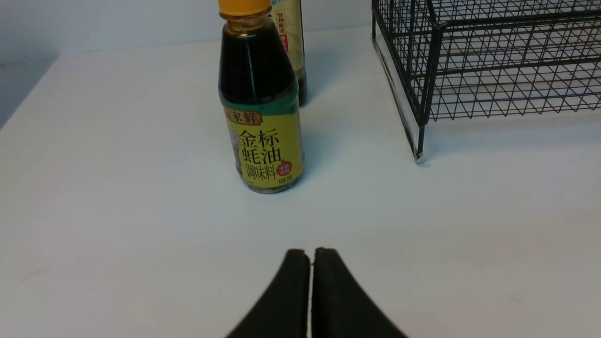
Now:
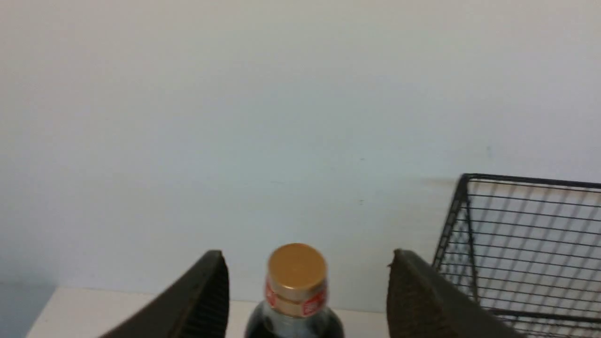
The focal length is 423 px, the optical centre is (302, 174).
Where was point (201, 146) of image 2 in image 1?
out of view
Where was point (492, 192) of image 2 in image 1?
out of view
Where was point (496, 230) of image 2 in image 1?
out of view
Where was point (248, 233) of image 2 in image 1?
out of view
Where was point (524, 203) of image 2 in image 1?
out of view
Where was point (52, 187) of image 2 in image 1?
out of view
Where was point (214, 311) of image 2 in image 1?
on the gripper
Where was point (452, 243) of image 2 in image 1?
out of view
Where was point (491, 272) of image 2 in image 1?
out of view
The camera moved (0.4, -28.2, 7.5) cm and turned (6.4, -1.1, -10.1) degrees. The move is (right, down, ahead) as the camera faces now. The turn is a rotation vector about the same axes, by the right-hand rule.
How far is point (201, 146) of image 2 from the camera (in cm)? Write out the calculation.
Same point in image 1: out of view, so can't triangulate
Estimated depth ~ 37.3 cm
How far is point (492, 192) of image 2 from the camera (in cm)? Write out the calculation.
Same point in image 1: out of view, so can't triangulate
Estimated depth ~ 38.1 cm
